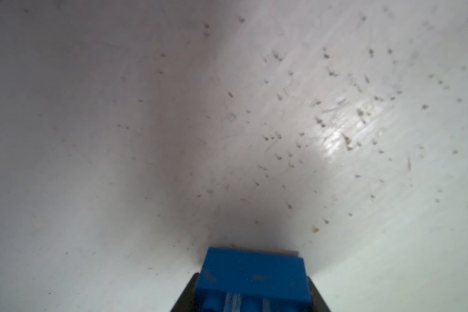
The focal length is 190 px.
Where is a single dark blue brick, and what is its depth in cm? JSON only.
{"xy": [251, 278], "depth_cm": 8.0}
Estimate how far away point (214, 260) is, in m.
0.089
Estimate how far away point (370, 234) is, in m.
0.092
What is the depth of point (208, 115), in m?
0.082
